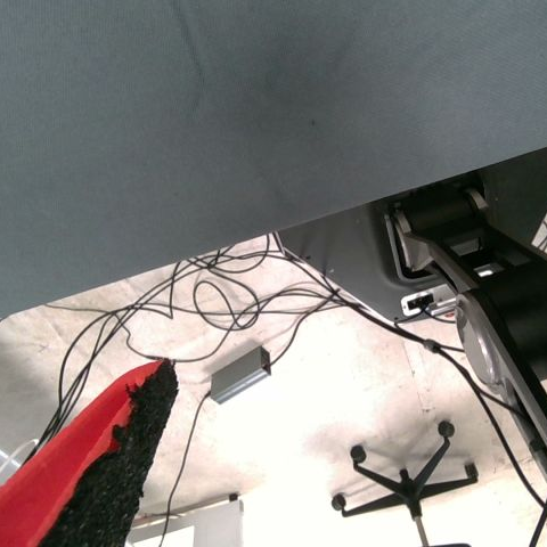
Looking at the small grey box at column 246, row 370, how wide is it? (in metres) Just the number.
Answer:
0.10
how long the small grey box at column 246, row 370 in real life
(in metres) Just the number.
Answer:
0.23
